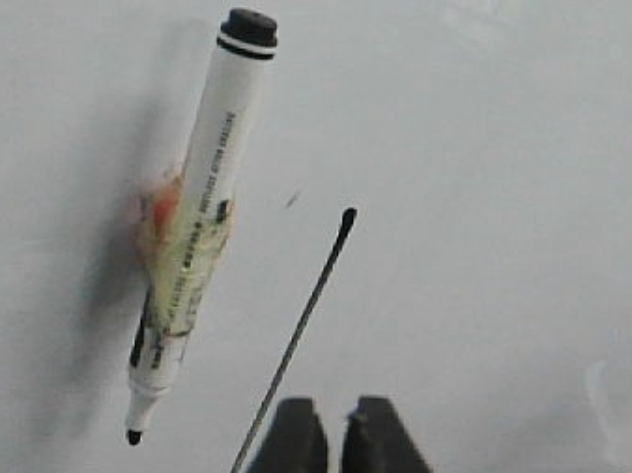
- Ranking the spot at pixel (152, 335) and the spot at pixel (167, 472) by distance from the camera, which comes out farther?
= spot at pixel (167, 472)
- The spot at pixel (116, 286) and the spot at pixel (548, 47): which one is nearer to the camera?
= spot at pixel (116, 286)
- The spot at pixel (70, 111) closer than the spot at pixel (249, 438)?
= yes
- Judging from the image, how far is the spot at pixel (116, 286) from the spot at pixel (167, 472) (inches)?
= 3.5
- Between the spot at pixel (548, 47) and the spot at pixel (70, 111), what's the distance (inches)?
= 7.2
- So how far away from us is the spot at pixel (73, 143) in this picture (inches)?
= 9.5
